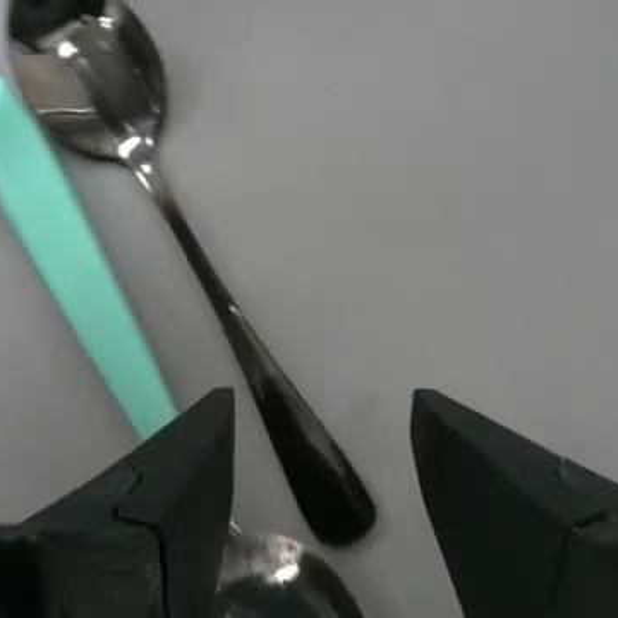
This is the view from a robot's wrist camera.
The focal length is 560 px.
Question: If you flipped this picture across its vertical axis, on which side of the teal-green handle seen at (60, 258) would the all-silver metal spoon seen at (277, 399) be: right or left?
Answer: Left

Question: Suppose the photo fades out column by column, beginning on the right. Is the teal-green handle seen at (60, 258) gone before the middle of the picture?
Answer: No

